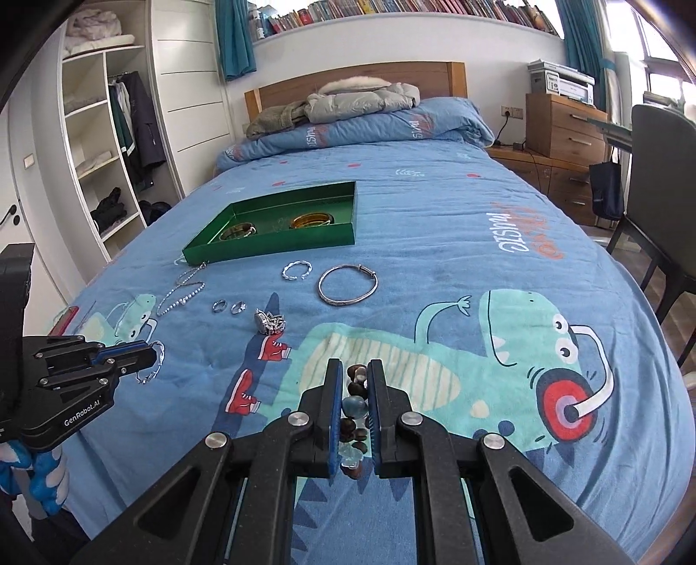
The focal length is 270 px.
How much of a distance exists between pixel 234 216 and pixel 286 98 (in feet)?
5.097

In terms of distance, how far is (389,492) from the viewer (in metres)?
0.146

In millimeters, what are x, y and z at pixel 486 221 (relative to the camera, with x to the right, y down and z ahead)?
(223, -128, 401)

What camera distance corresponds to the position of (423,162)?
2.578 feet

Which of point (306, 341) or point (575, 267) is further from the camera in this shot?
point (575, 267)

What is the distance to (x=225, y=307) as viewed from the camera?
31.2cm

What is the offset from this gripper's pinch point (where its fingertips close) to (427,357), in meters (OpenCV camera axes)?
(0.062, 0.016, 0.093)

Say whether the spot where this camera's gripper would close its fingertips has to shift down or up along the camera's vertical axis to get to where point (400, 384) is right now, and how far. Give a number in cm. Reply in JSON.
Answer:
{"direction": "down", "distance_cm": 3.5}

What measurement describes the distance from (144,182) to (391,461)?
1874 mm

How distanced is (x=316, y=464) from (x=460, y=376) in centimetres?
17.1

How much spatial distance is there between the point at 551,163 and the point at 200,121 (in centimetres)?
234.0

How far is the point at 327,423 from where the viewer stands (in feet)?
0.252

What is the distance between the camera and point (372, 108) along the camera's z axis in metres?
1.120

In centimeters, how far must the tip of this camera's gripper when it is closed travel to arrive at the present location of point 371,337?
12.1

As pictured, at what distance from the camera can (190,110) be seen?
1.243m

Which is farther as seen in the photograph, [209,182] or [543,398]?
[209,182]

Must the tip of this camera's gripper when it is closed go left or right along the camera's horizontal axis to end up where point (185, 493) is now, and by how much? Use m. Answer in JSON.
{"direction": "left", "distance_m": 0.046}

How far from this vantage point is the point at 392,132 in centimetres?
116.4

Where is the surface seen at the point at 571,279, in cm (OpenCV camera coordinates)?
(28.0, -2.2, 26.2)

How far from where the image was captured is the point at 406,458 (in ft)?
0.216

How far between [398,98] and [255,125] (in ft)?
2.646

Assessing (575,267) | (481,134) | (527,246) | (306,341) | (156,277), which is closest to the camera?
(306,341)

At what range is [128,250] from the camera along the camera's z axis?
63.5 centimetres

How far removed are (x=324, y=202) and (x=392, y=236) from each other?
218 millimetres

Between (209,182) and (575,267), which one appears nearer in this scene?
(575,267)

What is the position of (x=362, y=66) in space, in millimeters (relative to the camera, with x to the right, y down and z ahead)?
(50, -1520, 1284)

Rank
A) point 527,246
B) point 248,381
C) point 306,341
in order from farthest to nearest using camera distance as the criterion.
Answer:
1. point 527,246
2. point 306,341
3. point 248,381
